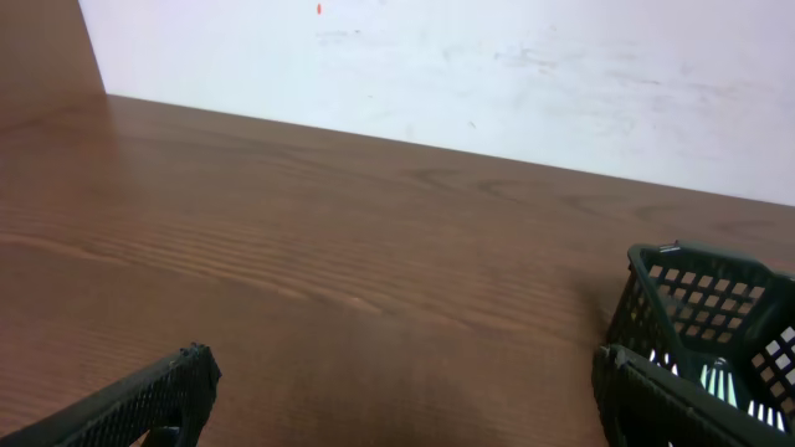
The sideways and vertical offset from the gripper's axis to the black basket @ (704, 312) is 23.9cm to the right and 12.7cm down.
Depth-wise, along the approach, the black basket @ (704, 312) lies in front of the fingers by 18.1cm.
